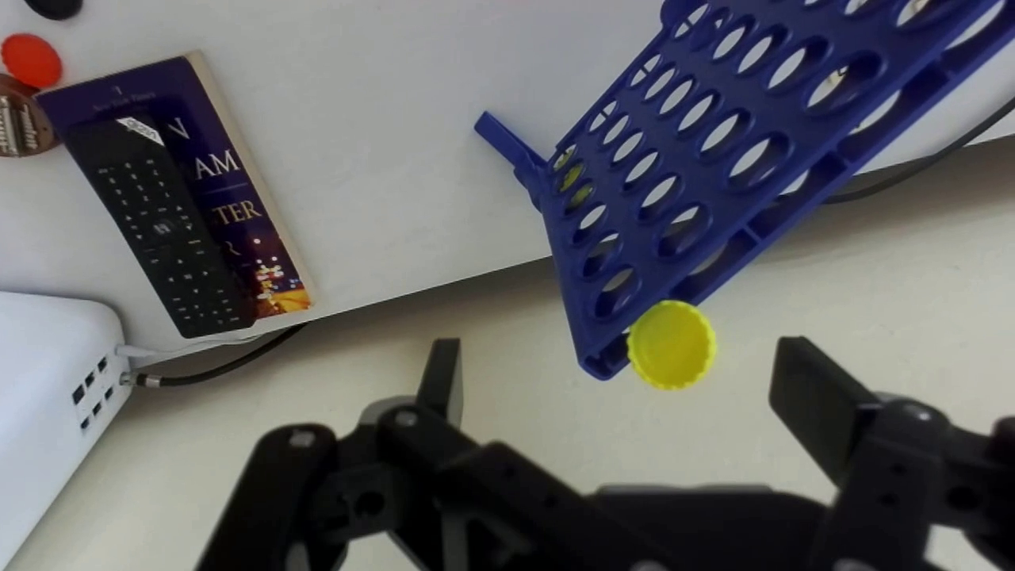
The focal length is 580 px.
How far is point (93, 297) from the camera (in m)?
0.463
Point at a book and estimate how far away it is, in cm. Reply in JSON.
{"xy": [231, 189], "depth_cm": 39.8}
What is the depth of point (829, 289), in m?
0.448
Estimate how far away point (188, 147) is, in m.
0.381
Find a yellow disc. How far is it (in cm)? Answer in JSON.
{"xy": [671, 345], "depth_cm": 20.5}
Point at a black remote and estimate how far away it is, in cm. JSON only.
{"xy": [163, 225], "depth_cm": 38.1}
